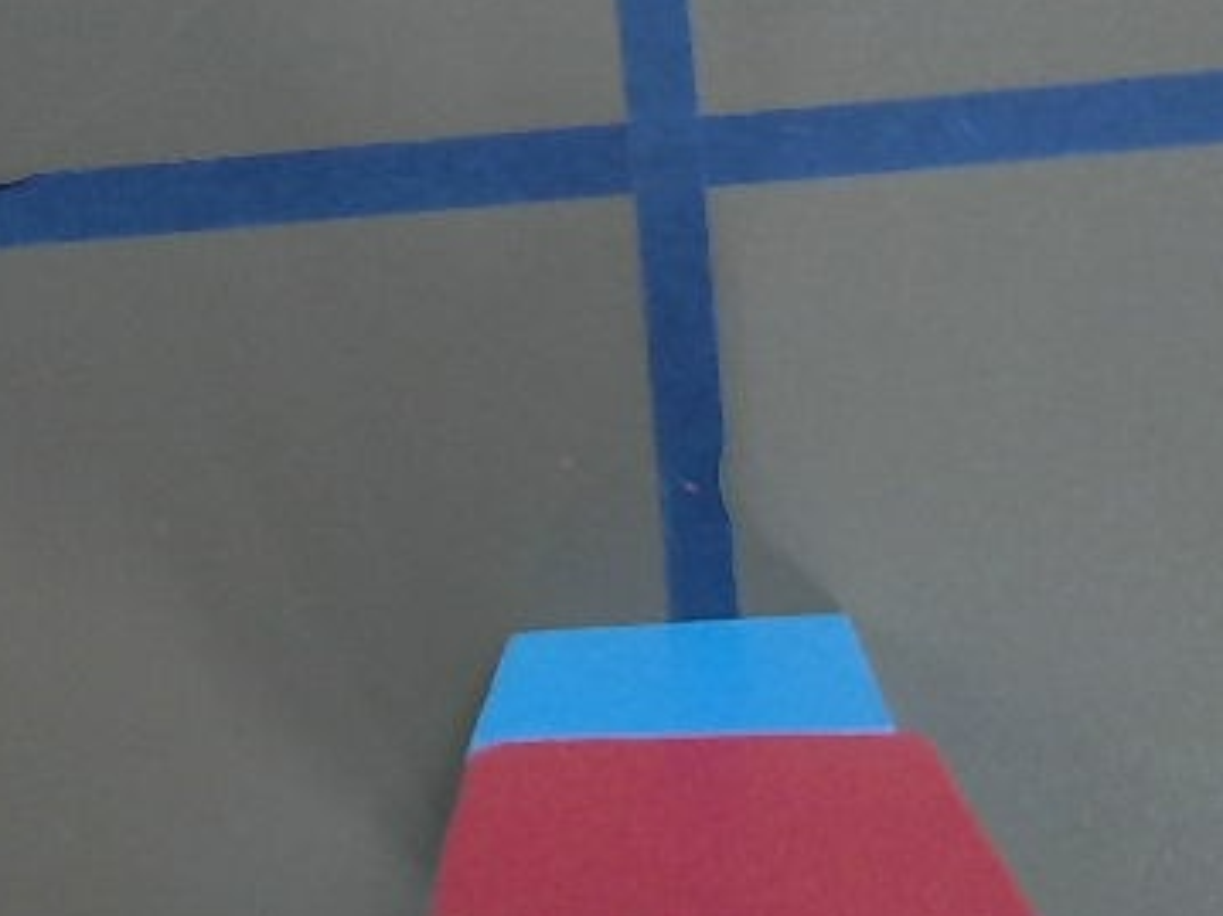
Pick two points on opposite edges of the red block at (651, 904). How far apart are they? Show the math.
True size ≈ 5.1 cm
Edges: (437, 904), (1030, 904)
Size in the image = 1030 - 437 = 593 px
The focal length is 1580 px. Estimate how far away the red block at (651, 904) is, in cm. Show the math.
Distance = focal length * true size / size in the image = 1580 * 5.1 / 593 = 13.6 cm
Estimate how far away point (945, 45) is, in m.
0.22
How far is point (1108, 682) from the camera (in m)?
0.22
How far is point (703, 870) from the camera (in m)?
0.14
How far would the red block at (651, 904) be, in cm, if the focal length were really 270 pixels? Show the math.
Distance = focal length * true size / size in the image = 270 * 5.1 / 593 = 2.3 cm
